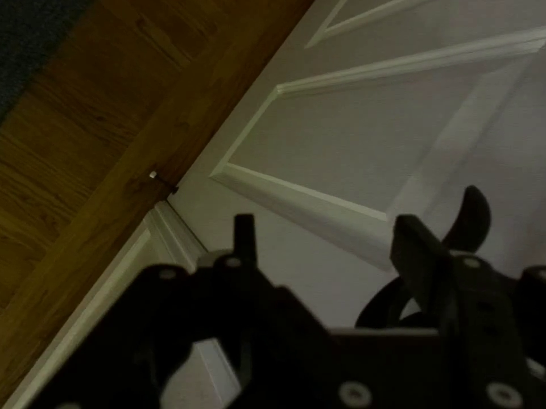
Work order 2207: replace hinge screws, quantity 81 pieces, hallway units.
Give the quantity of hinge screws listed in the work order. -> The work order lists 81 pieces.
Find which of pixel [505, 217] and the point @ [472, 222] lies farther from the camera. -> pixel [505, 217]
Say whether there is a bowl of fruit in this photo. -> No, there isn't.
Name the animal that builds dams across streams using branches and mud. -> The beaver builds dams across streams using branches and mud.
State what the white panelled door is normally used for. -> It is normally used to close off a room or a storage space.
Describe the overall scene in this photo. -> A dim, tilted view shows white panelled surfaces, like a door, beside a brown wood-grain surface. A dark bluish-grey area fills the top left corner. The black fingers of a gripper reach in from the bottom, with a dark curved object behind them.
